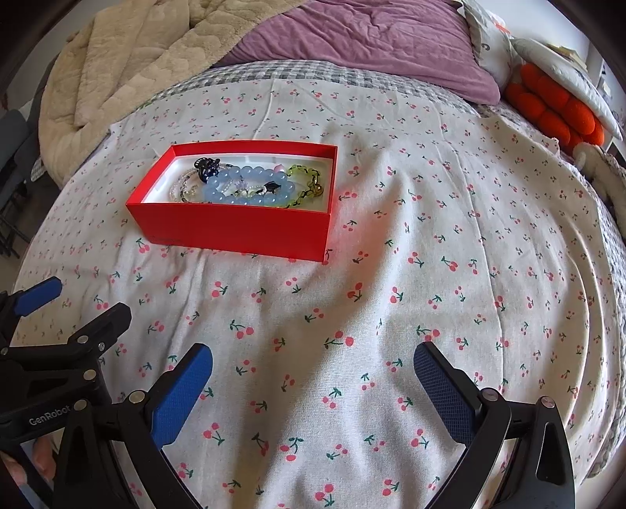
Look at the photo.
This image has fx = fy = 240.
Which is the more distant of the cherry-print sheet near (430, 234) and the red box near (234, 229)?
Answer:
The cherry-print sheet.
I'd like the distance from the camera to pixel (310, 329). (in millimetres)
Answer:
166 mm.
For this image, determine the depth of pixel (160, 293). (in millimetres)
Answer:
180 mm.
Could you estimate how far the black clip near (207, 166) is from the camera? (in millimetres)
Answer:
184 mm.
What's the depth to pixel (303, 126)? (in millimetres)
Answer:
293 mm.
